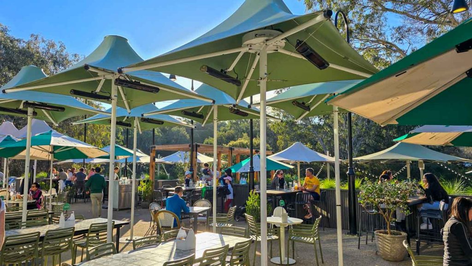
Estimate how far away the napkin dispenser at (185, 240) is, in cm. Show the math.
Edge pixels: (183, 228), (183, 250)
Actual size ≈ 30.6 cm
Apparent size = 250 − 228 = 22 px
Focal length ≈ 320 px
Distance from the camera = focal length × actual size / apparent size = 320 × 30.6 / 22 = 445.1 cm
